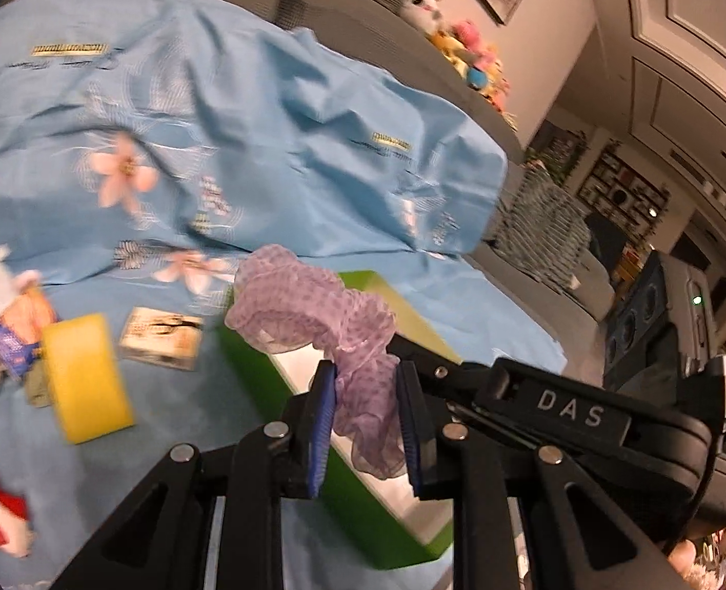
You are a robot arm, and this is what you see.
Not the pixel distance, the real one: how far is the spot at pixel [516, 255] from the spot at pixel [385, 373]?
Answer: 119.2 centimetres
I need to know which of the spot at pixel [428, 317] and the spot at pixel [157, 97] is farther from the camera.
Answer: the spot at pixel [428, 317]
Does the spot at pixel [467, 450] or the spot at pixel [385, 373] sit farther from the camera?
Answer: the spot at pixel [385, 373]
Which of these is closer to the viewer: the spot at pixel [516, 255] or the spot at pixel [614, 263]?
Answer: the spot at pixel [516, 255]
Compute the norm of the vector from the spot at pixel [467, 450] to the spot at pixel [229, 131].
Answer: 38.5 centimetres
